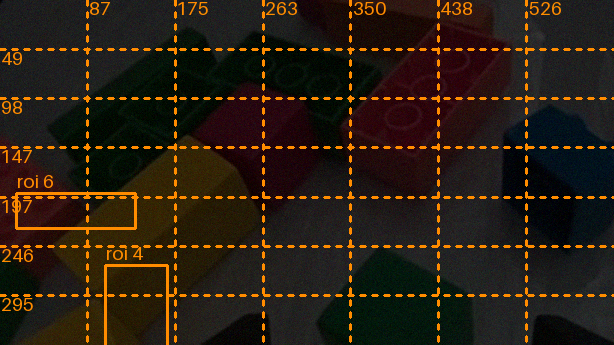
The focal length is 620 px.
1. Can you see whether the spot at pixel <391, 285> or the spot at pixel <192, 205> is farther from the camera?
the spot at pixel <192, 205>
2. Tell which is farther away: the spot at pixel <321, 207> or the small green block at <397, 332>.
the spot at pixel <321, 207>
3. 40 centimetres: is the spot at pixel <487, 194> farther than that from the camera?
no
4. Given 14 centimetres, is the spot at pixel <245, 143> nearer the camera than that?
no
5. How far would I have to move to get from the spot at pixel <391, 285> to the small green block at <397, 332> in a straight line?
1.4 centimetres
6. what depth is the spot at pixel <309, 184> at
23.7 centimetres
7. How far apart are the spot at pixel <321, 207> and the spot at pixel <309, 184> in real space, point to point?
1.3 centimetres
